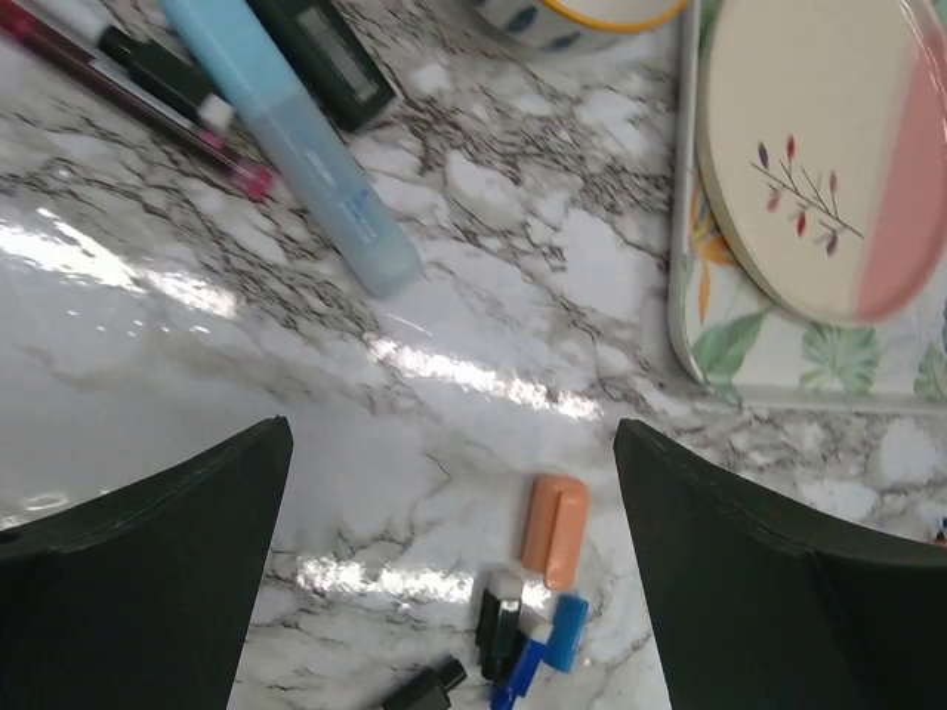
- the orange cap at (560, 496) lateral side vs the fingertips: right
- the orange cap at (560, 496) ahead of fingertips along the gripper's axis: 2.9 cm
